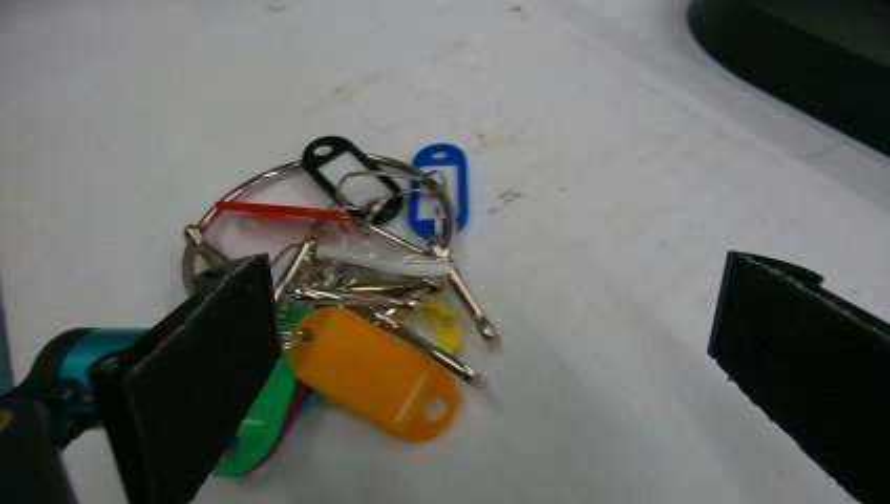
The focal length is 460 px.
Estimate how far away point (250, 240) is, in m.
0.160
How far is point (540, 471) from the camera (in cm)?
11.7
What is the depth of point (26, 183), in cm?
17.7
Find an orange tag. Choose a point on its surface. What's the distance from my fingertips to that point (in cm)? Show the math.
Where the fingertips would meet: pixel (480, 278), depth ≈ 11.2 cm
Orange tag: pixel (372, 372), depth ≈ 11.8 cm
Ahead = object depth - fingertip depth = 11.8 - 11.2 = 0.6 cm
Right of the fingertips ≈ -2.7 cm
Down from the fingertips ≈ 2.5 cm
Straight-line distance = √(ahead² + right² + down²) = √(0.6² + (-2.7)² + 2.5²) = 3.7 cm
